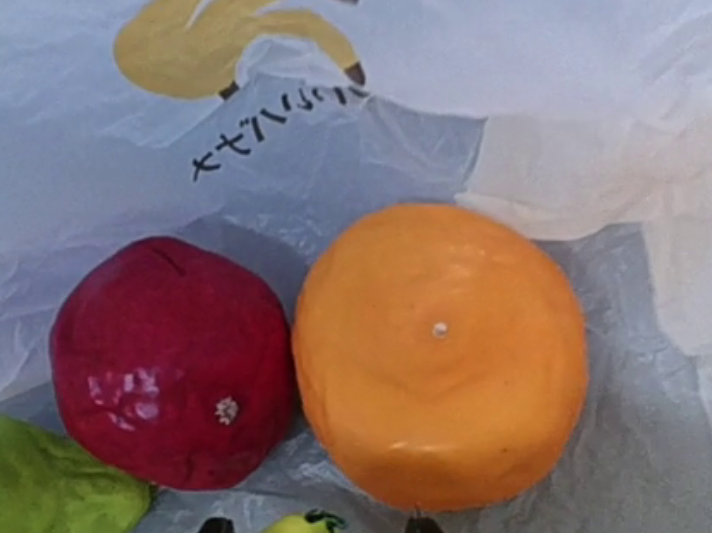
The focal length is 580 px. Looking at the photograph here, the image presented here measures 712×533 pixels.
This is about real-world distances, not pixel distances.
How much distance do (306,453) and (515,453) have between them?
0.075 metres

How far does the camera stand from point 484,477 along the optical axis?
0.412ft

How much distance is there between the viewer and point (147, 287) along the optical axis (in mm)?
136

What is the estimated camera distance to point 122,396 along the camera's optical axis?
126 millimetres

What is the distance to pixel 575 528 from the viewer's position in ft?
0.499

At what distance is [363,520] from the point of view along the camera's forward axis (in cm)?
16.4

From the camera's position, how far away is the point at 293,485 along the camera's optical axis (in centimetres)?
17.2

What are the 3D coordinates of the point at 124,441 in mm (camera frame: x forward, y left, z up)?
(128, 55, -42)

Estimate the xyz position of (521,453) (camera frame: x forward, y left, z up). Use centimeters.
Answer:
(12.5, -3.8, -4.3)

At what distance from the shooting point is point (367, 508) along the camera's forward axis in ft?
0.546

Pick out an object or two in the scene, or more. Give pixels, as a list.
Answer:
- red fruit [171,361]

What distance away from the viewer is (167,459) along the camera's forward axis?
132 millimetres
